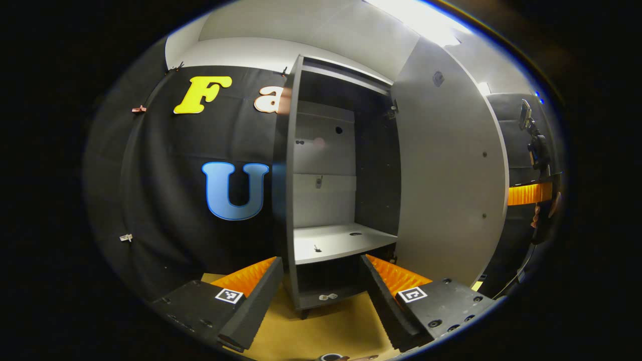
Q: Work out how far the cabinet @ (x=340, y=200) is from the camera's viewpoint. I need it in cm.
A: ~66.6 cm.
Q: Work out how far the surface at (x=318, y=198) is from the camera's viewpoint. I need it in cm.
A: ~63.1 cm.
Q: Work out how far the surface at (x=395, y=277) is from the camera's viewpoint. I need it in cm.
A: ~9.4 cm.
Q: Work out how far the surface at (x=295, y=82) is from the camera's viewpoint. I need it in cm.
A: ~31.5 cm.
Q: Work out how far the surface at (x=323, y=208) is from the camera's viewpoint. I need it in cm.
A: ~64.0 cm.
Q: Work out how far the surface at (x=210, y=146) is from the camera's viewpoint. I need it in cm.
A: ~59.1 cm.
